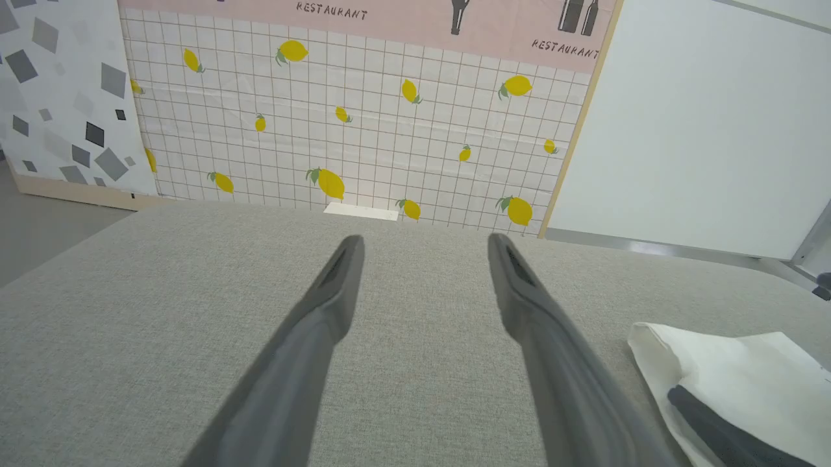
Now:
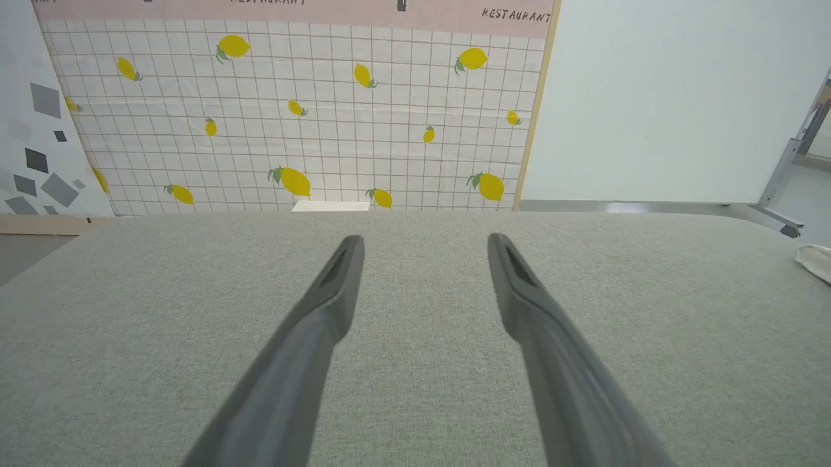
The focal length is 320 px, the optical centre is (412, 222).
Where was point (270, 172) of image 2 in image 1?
[308, 172]
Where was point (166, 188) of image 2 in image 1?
[210, 175]
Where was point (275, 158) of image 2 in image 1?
[315, 159]
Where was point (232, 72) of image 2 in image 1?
[288, 75]
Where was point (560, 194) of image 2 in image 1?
[587, 227]
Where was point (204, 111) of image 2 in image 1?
[256, 108]
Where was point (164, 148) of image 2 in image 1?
[214, 137]
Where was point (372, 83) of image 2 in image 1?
[418, 99]
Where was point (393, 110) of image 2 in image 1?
[433, 127]
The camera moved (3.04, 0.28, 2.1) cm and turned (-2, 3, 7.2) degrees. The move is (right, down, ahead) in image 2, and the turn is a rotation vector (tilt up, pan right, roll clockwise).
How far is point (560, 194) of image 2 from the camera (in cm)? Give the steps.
Match in image 1: (587, 227)
Lens distortion: small
Without the rotation = (587, 227) rotated by (2, -3, -7.2) degrees = (565, 195)
Disparity in x = 565 − 560 = 5 px, too small to triangulate
Depth by eye ≈ 120.6 cm
